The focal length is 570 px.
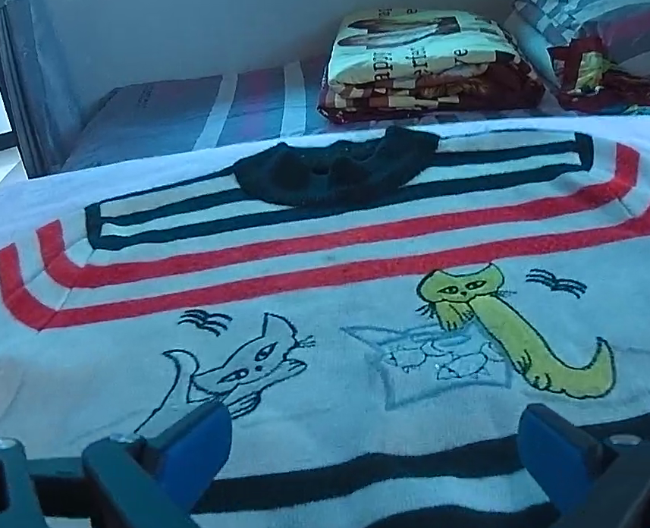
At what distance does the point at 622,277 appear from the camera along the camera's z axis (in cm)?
28.3

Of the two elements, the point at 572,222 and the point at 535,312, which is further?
the point at 572,222

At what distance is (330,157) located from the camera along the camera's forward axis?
1.453 ft

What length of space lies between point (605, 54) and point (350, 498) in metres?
1.329

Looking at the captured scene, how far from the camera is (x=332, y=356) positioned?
0.271 metres

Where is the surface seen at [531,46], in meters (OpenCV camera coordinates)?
(0.580, -0.631, 1.464)

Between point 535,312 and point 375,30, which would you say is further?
point 375,30

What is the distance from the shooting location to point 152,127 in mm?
1441

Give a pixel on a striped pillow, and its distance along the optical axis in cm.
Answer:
(620, 12), 116.6 cm

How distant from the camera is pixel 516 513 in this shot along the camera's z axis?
183mm

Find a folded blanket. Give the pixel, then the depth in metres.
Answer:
(429, 64), 1.191 metres

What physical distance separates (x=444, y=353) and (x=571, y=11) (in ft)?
4.572

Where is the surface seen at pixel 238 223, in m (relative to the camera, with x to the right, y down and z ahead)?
(-0.059, -0.028, 0.382)

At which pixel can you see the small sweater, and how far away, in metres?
[392, 308], 0.295 metres

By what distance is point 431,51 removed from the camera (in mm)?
1220

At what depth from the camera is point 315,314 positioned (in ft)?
0.981

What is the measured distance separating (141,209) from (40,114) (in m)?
1.559

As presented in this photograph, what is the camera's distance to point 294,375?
0.263m

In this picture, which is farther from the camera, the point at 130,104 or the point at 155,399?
the point at 130,104

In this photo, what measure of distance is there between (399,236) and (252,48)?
1.605m
